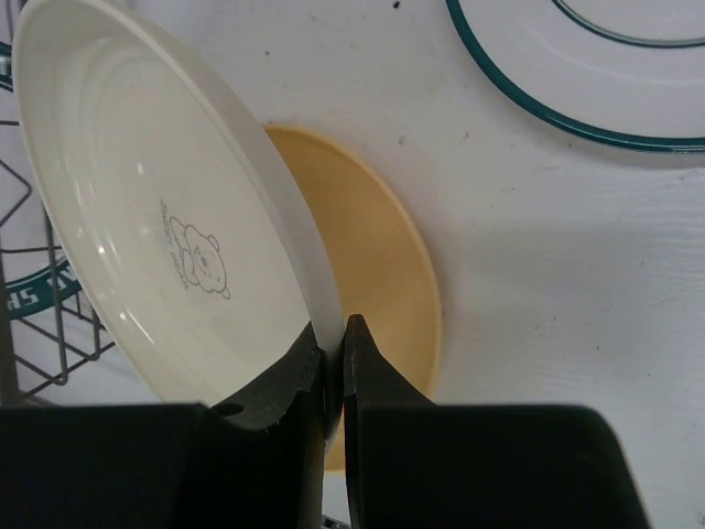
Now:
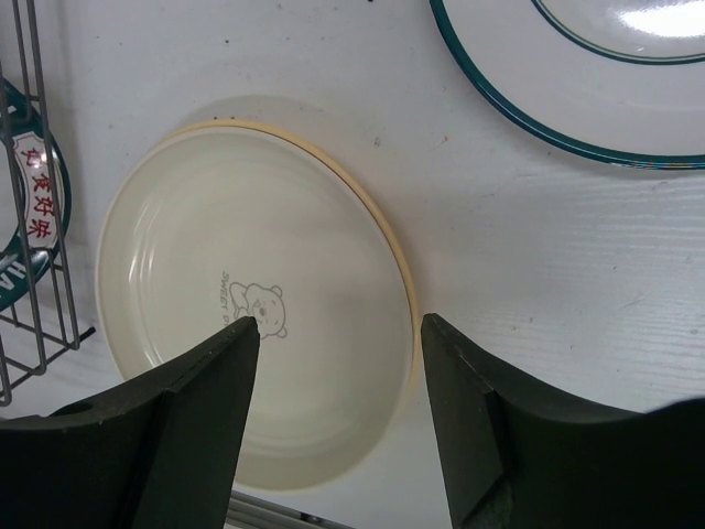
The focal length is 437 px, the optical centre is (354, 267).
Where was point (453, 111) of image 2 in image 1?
[473, 108]
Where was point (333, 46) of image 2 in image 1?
[361, 52]
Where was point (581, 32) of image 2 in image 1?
[600, 22]
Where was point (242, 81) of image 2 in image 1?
[280, 88]
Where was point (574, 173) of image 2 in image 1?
[596, 165]
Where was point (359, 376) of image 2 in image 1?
hidden
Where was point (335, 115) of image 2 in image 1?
[362, 116]
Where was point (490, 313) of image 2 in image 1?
[512, 311]
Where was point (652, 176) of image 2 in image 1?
[680, 166]
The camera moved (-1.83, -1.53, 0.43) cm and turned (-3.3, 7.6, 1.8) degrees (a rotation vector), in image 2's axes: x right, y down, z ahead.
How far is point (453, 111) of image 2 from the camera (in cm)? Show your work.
Same point in image 1: (473, 108)
Lens distortion: small
Without the rotation = (473, 108) rotated by (3.3, -7.6, -1.8) degrees = (409, 81)
Disparity in x = 409 - 453 = -44 px
Pixels from centre = 409 - 354 = 55 px
Depth = (focal length * move right - pixels from centre * move ahead) / disparity = (437 * (-1.83) - 55 * 0.43) / (-44) = (-799.71 - 23.65) / (-44) = -823.36 / (-44) = 18.7 cm
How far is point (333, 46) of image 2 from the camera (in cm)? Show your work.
Same point in image 1: (361, 52)
Lens distortion: small
Without the rotation = (361, 52) rotated by (3.3, -7.6, -1.8) degrees = (295, 19)
Disparity in x = 295 - 333 = -38 px
Pixels from centre = 295 - 354 = -59 px
Depth = (focal length * move right - pixels from centre * move ahead) / disparity = (437 * (-1.83) - (-59) * 0.43) / (-38) = (-799.71 - (-25.37)) / (-38) = -774.34 / (-38) = 20.4 cm
